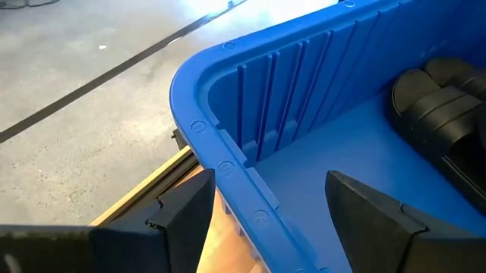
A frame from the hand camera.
Prompt: Would the gripper have to move left or right to meet the bin at pixel (279, 94)?
Response: right

Prompt: Can you confirm the strap at pixel (441, 117) lies to the right of the end effector? Reply YES or NO.
Response: YES

Prompt: Approach-axis distance from fingertips to the strap at pixel (441, 117), please. In millimeters, please.
Response: 160 mm

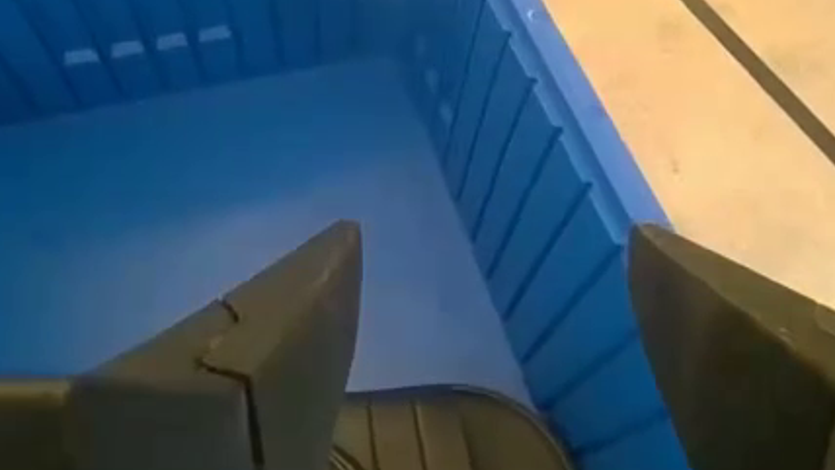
Prompt: Would the gripper have to move left or right to meet the bin at pixel (178, 53)?
Response: left

Prompt: Approach-axis distance from fingertips to the bin at pixel (178, 53), please. In millimeters, please.
Response: 382 mm

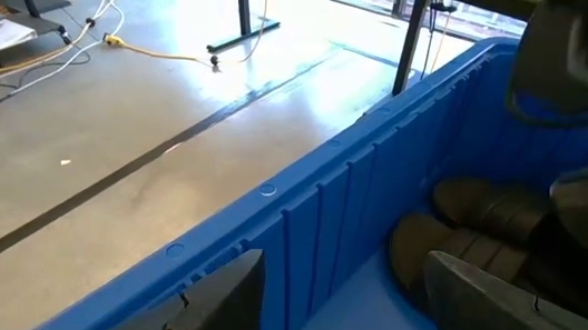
Prompt: Would the gripper have to move left or right to meet the bin at pixel (446, 128)?
Response: right

Prompt: Approach-axis distance from fingertips to the bin at pixel (446, 128), please. In millimeters, please.
Response: 295 mm

